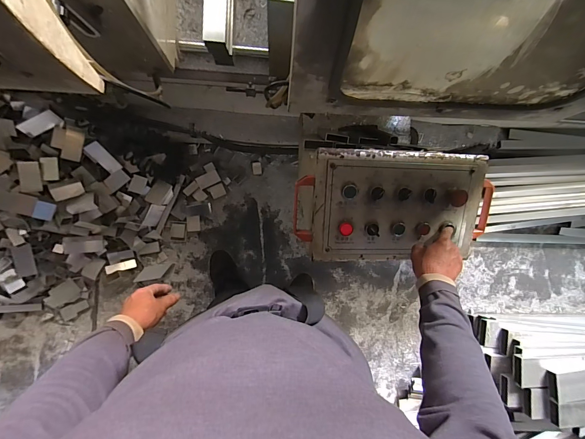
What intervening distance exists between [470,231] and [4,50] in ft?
2.579

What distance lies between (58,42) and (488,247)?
171.8 cm

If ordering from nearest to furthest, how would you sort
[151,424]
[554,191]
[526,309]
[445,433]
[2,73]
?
[151,424] < [445,433] < [2,73] < [554,191] < [526,309]

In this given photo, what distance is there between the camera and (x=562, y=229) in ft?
5.436

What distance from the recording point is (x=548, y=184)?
1374mm

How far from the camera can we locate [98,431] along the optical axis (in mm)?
226

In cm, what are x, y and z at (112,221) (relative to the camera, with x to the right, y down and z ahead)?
(-62.2, 0.5, 122.0)

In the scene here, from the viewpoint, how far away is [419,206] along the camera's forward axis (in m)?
0.642

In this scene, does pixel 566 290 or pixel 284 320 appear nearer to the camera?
pixel 284 320

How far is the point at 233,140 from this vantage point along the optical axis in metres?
1.276

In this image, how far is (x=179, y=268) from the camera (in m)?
1.374

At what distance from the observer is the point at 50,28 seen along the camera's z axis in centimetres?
41.0

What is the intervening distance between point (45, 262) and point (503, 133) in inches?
72.13

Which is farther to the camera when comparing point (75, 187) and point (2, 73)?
point (75, 187)

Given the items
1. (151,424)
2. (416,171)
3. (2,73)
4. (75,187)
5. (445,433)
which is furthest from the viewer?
(75,187)

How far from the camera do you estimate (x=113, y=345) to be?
50.9cm

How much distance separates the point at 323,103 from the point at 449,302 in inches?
14.52

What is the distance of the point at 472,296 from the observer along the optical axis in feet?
4.883

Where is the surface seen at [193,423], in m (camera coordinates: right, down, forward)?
(-0.064, 0.135, 0.225)

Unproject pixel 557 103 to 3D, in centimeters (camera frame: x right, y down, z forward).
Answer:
(41.5, -18.2, 47.4)

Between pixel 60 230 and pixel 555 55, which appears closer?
pixel 555 55

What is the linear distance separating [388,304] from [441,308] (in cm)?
97.3

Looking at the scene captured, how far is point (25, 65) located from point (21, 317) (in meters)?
1.210
